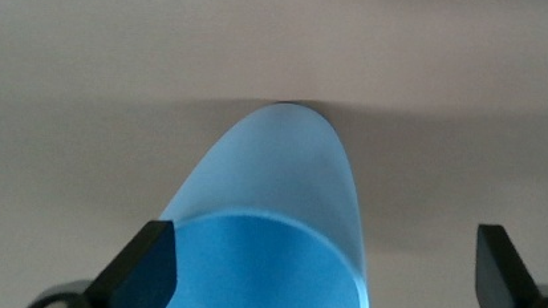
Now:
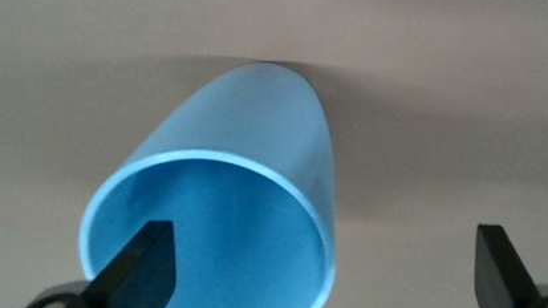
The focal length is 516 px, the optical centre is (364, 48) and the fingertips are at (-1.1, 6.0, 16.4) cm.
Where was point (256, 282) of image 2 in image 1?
out of view
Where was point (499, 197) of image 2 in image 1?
[519, 210]
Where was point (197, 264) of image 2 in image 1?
out of view
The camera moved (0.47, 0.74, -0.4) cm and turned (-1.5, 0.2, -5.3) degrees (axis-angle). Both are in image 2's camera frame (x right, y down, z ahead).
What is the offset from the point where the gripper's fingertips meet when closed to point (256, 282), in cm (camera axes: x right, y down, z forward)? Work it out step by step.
Match in image 1: out of view, so can't triangulate
Estimated depth ≈ 19.1 cm
Right of the camera = (x - centre x) × depth / focal length = (256 - 364) × 19.1 / 516 = -4.0 cm
Down from the camera = (y - centre y) × depth / focal length = (282 - 48) × 19.1 / 516 = 8.7 cm
From the fingertips = (right, down, depth) - fingertips = (-4.0, 8.7, 19.1) - (-1.1, 6.0, 16.4) = (-2.9, 2.7, 2.7) cm
Between the fingers? no
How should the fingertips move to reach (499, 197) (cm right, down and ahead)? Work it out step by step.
Match in image 1: (519, 210)
Lens distortion: too large to triangulate
Estimated depth ≈ 26.7 cm
Right of the camera = (x - centre x) × depth / focal length = (499 - 364) × 26.7 / 516 = 7.0 cm
Down from the camera = (y - centre y) × depth / focal length = (197 - 48) × 26.7 / 516 = 7.7 cm
From the fingertips = (right, down, depth) - fingertips = (7.0, 7.7, 26.7) - (-1.1, 6.0, 16.4) = (8.1, 1.7, 10.3) cm
Between the fingers? no
